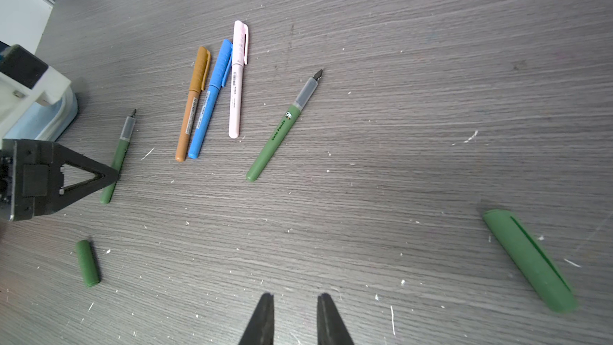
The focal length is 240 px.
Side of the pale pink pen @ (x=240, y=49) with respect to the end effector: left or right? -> Left
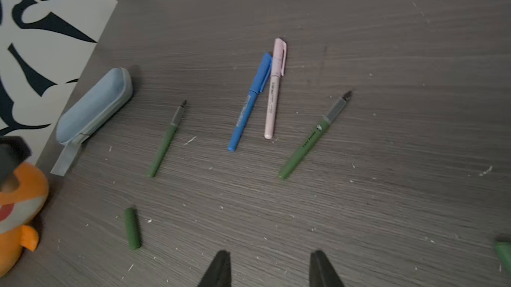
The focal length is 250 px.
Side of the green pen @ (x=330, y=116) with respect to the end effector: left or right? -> Right
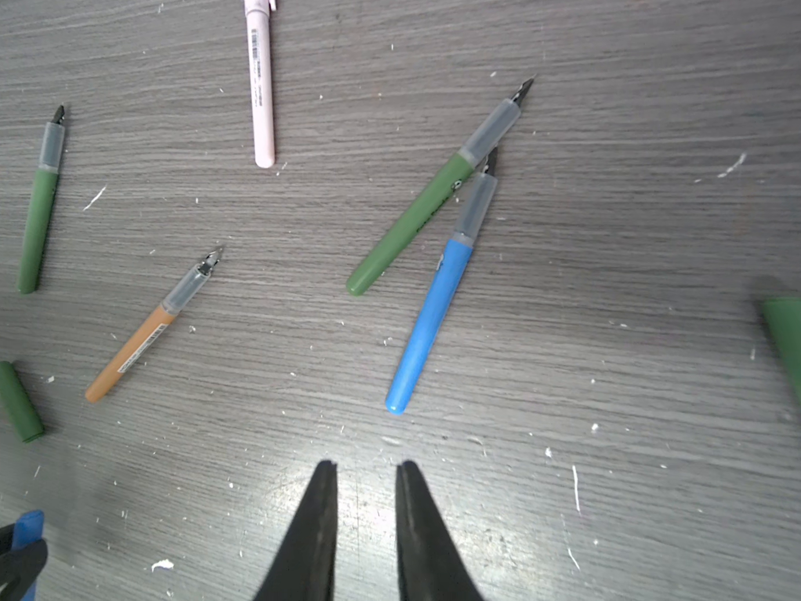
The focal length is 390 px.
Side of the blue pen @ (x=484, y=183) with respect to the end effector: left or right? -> Right
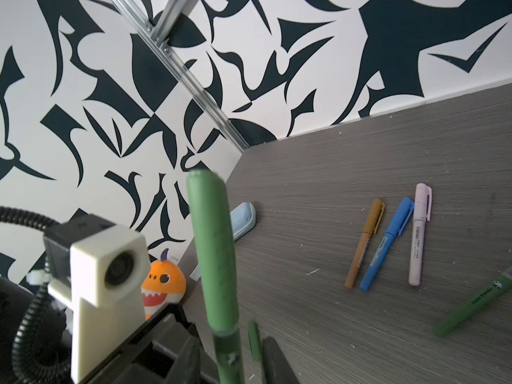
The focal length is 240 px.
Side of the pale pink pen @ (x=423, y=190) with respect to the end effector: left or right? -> Right
